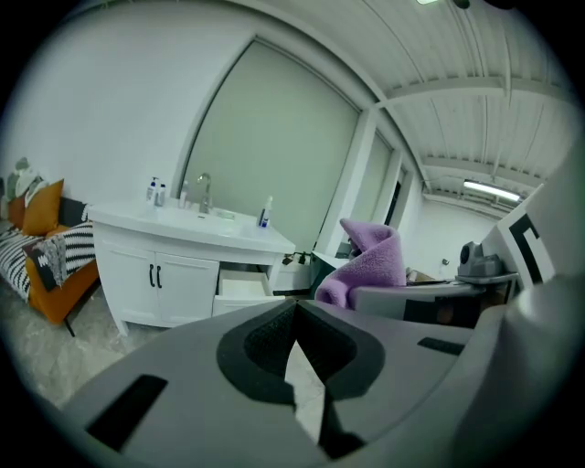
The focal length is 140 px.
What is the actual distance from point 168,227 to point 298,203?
4.011 ft

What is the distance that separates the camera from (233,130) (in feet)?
3.067

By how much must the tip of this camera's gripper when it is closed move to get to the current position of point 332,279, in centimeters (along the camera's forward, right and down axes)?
(1.4, 2.7, -1.0)

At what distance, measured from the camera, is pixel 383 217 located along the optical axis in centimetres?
210.7

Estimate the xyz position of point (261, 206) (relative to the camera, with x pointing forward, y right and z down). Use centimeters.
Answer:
(129.4, -31.4, -25.9)

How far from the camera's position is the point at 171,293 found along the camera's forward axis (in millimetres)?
514

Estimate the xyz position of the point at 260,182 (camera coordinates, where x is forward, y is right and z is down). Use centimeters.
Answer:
(121.1, -31.8, -46.9)

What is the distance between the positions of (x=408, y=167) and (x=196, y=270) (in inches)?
148.45

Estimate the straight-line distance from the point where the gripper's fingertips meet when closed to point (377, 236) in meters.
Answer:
0.097

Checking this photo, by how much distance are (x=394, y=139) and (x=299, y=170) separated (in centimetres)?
187.9

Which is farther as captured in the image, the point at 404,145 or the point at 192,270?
the point at 404,145

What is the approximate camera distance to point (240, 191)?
3.775 feet

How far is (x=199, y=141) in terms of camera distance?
2.754ft

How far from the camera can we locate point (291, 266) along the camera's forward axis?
1.438 meters

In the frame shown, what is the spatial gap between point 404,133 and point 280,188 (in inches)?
89.52

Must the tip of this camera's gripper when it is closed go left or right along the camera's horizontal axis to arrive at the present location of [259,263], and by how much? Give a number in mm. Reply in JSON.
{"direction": "left", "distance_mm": 195}

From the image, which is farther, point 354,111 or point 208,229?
point 354,111

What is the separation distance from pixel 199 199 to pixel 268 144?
76.8 cm

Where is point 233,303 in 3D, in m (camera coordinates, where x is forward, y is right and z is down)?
(0.469, -0.233, 0.272)

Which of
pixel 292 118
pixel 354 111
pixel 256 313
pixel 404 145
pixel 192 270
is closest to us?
pixel 256 313

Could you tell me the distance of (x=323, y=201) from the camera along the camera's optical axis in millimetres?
1637

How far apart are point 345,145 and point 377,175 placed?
0.891m

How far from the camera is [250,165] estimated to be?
1118mm

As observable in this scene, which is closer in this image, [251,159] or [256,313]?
[256,313]

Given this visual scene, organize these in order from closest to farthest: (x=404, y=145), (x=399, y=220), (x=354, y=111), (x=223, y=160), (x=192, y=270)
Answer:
(x=192, y=270)
(x=223, y=160)
(x=354, y=111)
(x=404, y=145)
(x=399, y=220)

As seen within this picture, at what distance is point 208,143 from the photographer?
2.892ft

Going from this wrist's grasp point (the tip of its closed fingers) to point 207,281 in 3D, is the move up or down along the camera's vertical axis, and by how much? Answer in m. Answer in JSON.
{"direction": "down", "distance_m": 0.183}
